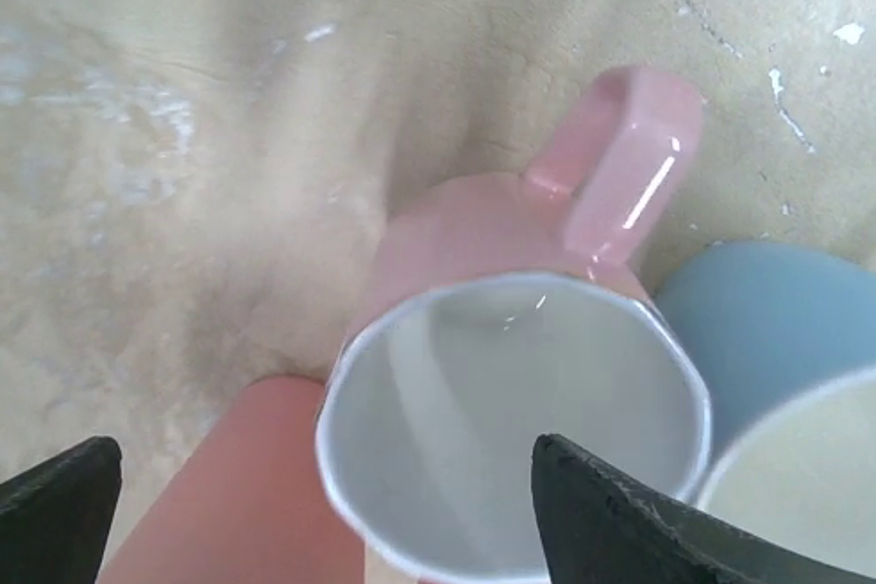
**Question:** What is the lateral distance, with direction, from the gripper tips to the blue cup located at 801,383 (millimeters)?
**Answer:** 102 millimeters right

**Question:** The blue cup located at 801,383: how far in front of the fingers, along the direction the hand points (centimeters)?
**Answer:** 0.9 centimeters

